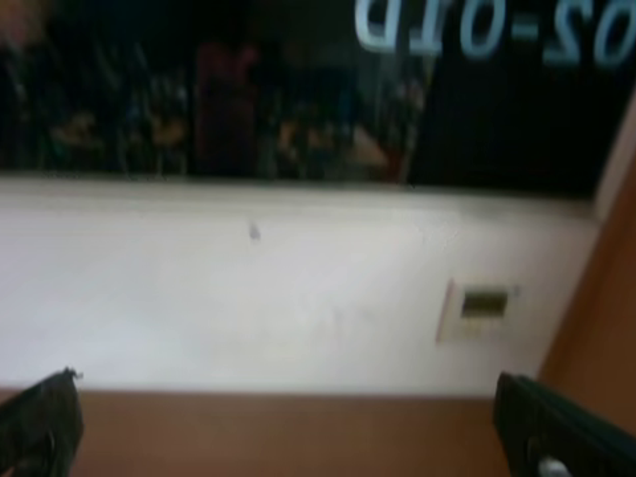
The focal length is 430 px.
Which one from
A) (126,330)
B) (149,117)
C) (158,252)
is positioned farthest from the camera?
(126,330)

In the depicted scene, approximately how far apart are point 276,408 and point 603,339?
1.876 feet

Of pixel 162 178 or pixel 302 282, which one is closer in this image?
pixel 162 178

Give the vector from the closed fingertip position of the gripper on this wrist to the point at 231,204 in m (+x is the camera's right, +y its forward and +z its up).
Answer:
(-0.130, 0.572, 0.087)

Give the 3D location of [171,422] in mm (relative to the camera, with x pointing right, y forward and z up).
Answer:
(-254, 728, -318)

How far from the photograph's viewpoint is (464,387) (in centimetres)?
87.2

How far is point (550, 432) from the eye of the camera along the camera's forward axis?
78mm

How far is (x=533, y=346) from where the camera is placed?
84.8 centimetres

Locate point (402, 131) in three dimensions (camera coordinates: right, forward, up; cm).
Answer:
(12.9, 67.6, 16.6)

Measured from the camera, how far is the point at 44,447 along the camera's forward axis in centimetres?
7.8

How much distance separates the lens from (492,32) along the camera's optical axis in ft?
2.067

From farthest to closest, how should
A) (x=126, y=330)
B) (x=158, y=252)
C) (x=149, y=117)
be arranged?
(x=126, y=330) > (x=158, y=252) > (x=149, y=117)

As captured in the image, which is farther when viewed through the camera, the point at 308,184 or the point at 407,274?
the point at 407,274

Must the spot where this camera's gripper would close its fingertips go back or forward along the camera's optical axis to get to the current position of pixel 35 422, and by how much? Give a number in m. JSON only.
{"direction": "back", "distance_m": 0.021}

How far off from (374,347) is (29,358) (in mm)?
625

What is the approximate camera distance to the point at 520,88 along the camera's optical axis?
2.193ft

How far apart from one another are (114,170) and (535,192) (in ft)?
2.261

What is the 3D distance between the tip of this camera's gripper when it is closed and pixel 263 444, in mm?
691

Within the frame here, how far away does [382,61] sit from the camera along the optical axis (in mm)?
629

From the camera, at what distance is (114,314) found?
0.717 meters

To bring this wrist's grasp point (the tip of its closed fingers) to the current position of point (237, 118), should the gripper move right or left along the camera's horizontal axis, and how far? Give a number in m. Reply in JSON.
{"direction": "left", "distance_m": 0.114}

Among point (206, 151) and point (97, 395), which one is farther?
point (97, 395)

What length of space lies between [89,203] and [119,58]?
218mm

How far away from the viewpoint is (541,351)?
857 millimetres

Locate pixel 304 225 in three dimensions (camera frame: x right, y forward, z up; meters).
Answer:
(-0.023, 0.692, 0.020)

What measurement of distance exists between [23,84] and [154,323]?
1.379ft

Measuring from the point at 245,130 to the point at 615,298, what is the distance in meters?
0.652
